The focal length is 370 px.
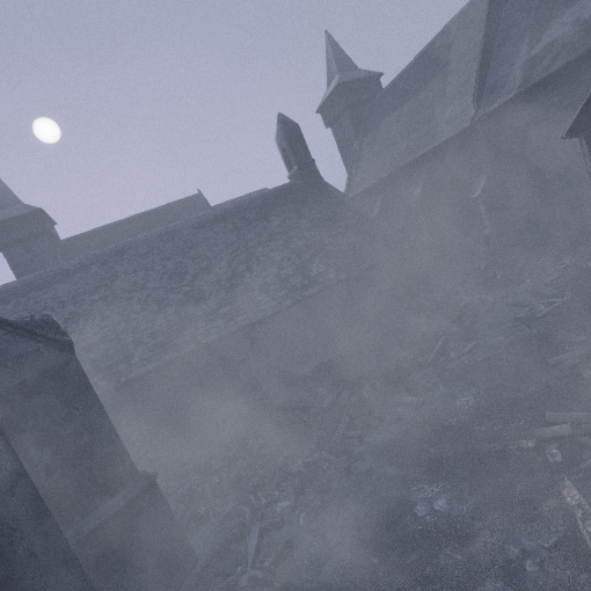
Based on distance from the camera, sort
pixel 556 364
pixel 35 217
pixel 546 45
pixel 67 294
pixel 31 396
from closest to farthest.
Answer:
pixel 31 396
pixel 556 364
pixel 546 45
pixel 67 294
pixel 35 217

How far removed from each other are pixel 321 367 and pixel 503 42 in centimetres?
1755

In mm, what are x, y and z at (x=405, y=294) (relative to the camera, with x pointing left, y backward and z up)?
(-5697, -19028, -13)

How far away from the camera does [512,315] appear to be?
12.1 m

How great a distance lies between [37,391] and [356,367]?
9.43 meters

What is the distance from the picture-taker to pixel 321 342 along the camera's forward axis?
57.0 feet

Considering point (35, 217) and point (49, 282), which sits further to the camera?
point (35, 217)

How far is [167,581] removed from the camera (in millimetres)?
5779

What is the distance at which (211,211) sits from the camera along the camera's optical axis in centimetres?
2236

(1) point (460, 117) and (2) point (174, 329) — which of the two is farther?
(1) point (460, 117)

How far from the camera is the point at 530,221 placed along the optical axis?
17.8 meters

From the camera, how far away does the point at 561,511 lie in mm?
4571

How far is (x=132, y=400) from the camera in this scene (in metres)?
14.6

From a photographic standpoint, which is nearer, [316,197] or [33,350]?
[33,350]

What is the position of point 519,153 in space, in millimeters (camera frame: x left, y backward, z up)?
(-10262, -17033, 6427)

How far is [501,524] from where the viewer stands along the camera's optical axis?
4858mm

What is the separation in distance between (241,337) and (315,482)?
9257 mm

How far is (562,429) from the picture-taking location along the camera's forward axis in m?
5.61

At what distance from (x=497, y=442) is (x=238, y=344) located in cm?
1142

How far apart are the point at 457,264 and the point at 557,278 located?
351 inches

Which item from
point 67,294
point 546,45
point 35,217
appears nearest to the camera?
point 546,45

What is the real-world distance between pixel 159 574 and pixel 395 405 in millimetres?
6461

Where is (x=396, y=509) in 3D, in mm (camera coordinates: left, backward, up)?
(-1766, -6154, -3710)
